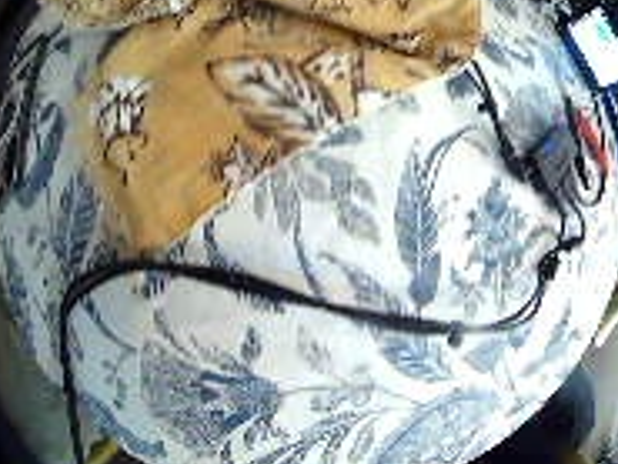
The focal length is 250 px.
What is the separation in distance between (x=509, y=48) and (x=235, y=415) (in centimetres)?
38.4

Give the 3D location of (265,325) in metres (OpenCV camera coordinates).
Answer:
(-0.025, 0.050, 0.135)

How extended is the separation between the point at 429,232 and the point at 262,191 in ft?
0.336

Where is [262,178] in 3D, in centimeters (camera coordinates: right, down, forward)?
(-2.6, -2.8, 13.8)

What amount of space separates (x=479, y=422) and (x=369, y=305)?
155 millimetres

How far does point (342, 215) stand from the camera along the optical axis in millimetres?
141

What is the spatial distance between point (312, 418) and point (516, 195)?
0.726 ft

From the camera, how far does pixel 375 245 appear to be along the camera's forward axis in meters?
0.142

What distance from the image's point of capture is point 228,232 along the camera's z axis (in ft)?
0.442

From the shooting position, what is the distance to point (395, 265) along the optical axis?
143mm

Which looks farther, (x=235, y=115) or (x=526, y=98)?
(x=526, y=98)

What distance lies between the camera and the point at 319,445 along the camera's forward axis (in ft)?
0.446

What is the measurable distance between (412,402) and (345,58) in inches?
8.30

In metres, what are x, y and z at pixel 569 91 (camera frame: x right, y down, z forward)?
(0.303, -0.181, 0.169)

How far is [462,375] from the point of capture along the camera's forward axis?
14.5 cm

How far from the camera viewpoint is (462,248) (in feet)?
0.484

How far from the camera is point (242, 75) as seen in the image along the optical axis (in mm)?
114

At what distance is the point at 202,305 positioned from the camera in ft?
0.434

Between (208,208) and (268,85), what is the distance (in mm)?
64
